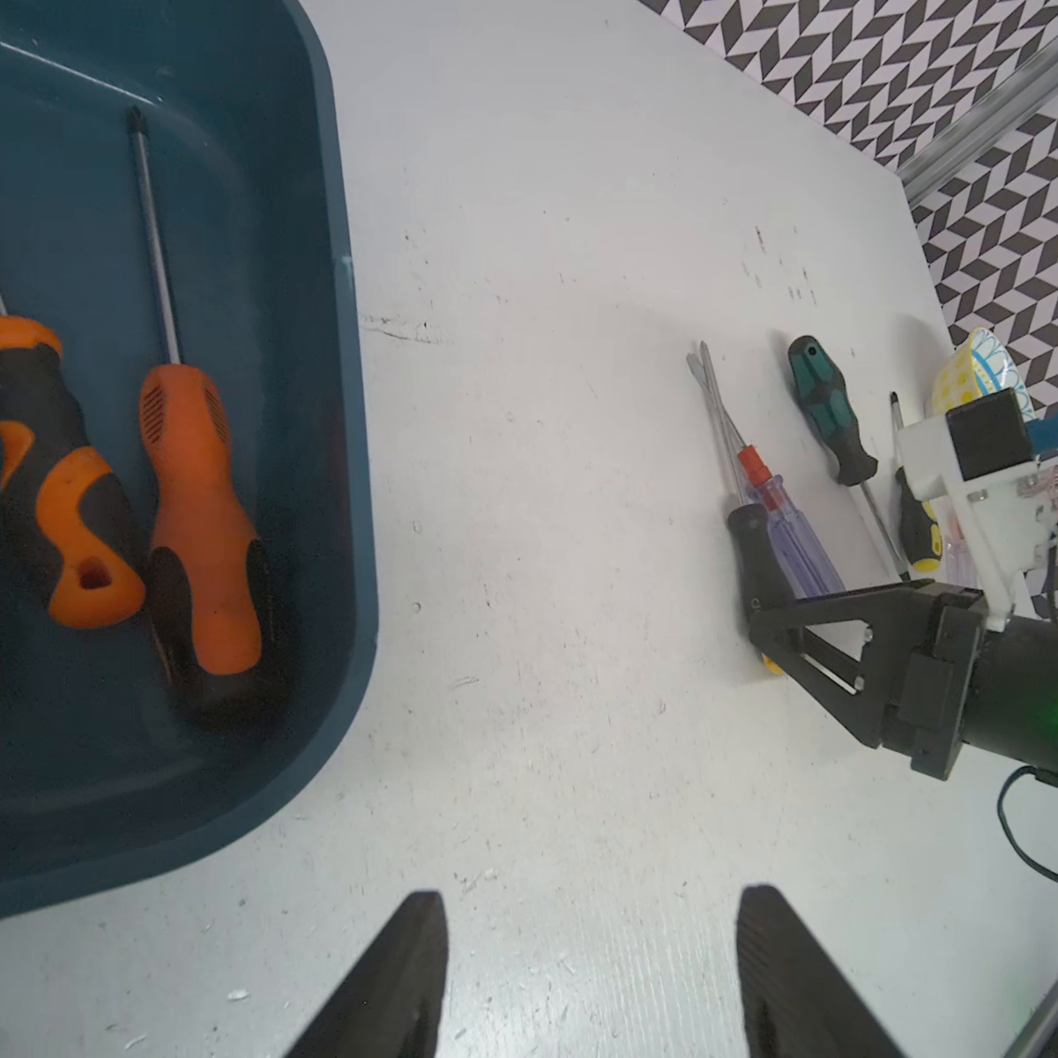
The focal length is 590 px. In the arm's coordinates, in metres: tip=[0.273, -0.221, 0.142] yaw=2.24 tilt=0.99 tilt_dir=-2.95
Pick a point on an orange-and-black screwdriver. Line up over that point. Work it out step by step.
Orange-and-black screwdriver: pixel (211, 585)
Where the gripper would land: (336, 849)
Offset right in the image ≈ -0.052 m
Offset up in the image ≈ 0.065 m
Image right, in the arm's axes = (cos(yaw), sin(yaw)) = (cos(2.24), sin(2.24)) = (-0.620, 0.784)
Image up, in the arm's axes = (-sin(yaw), cos(yaw)) = (-0.784, -0.620)
Move = offset right * image right + offset up * image up = -0.052 * (-0.620, 0.784) + 0.065 * (-0.784, -0.620) = (-0.019, -0.081) m
Goal = tip + move = (0.273, -0.221) + (-0.019, -0.081) = (0.254, -0.302) m
Distance to move = sqrt((-0.019)^2 + (-0.081)^2) = 0.083 m
Lined up before moving (within 0.02 m)? 0.083 >= 0.02, so no
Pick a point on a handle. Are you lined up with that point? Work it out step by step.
Handle: pixel (823, 391)
Where the gripper would land: (336, 849)
Offset right in the image ≈ 0.283 m
Offset up in the image ≈ 0.257 m
Image right, in the arm's axes = (cos(yaw), sin(yaw)) = (cos(2.24), sin(2.24)) = (-0.620, 0.784)
Image up, in the arm's axes = (-sin(yaw), cos(yaw)) = (-0.784, -0.620)
Move = offset right * image right + offset up * image up = 0.283 * (-0.620, 0.784) + 0.257 * (-0.784, -0.620) = (-0.377, 0.063) m
Goal = tip + move = (0.273, -0.221) + (-0.377, 0.063) = (-0.104, -0.158) m
Distance to move = sqrt((-0.377)^2 + 0.063^2) = 0.382 m
Lined up (within 0.02 m)? 0.382 >= 0.02, so no
